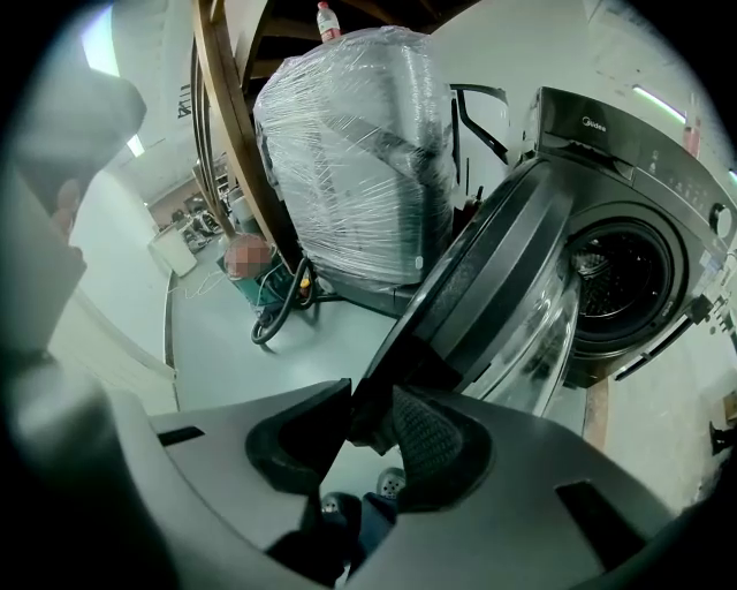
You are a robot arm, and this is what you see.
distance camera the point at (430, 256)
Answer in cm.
about 61.9 cm
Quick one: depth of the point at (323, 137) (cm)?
about 39.5 cm
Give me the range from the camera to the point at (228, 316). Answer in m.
about 1.100 m
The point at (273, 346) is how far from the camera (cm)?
about 87.7 cm
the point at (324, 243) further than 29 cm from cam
yes
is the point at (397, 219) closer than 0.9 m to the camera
yes
